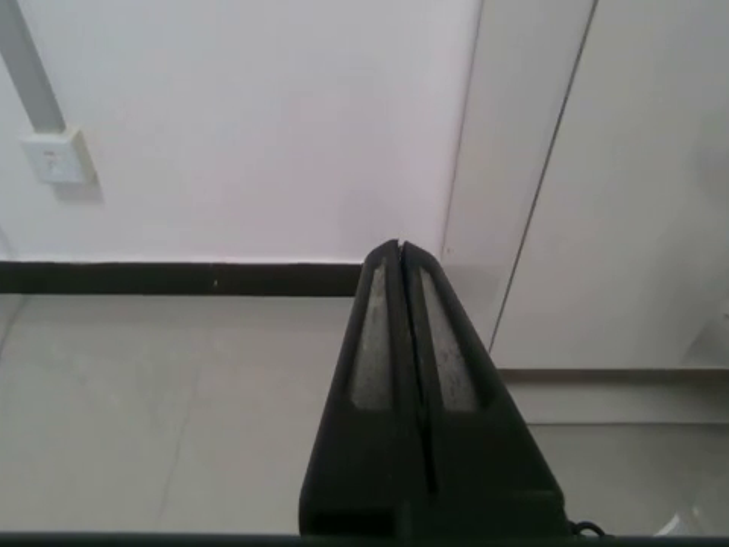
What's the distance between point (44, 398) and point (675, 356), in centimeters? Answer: Approximately 75.2 centimetres
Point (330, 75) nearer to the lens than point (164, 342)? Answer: Yes
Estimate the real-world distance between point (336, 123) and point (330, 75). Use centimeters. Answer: Approximately 5.6 centimetres
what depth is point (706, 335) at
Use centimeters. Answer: Approximately 58.5 centimetres
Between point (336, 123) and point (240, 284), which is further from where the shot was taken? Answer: Point (240, 284)
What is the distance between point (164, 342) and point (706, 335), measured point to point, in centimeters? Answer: Approximately 69.0 centimetres
